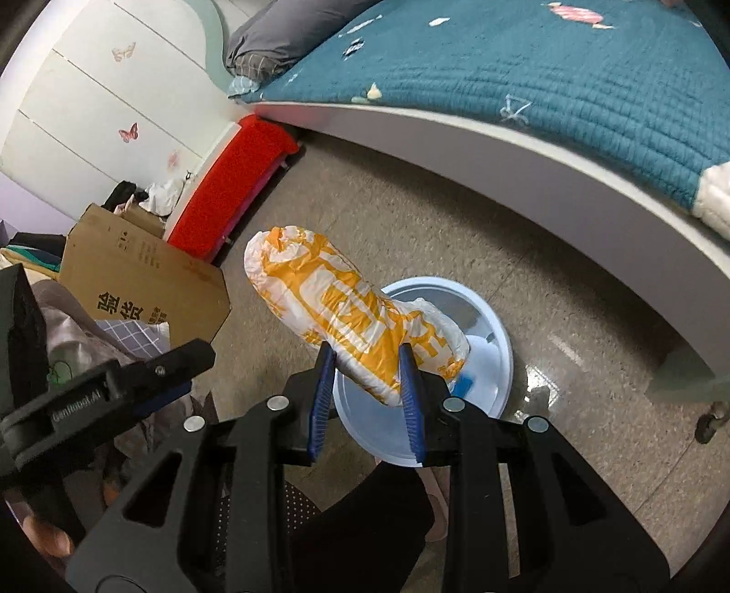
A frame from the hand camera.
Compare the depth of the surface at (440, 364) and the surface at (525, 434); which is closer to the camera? surface at (525, 434)
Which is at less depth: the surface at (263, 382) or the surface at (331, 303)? surface at (331, 303)
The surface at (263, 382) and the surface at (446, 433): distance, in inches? 36.9
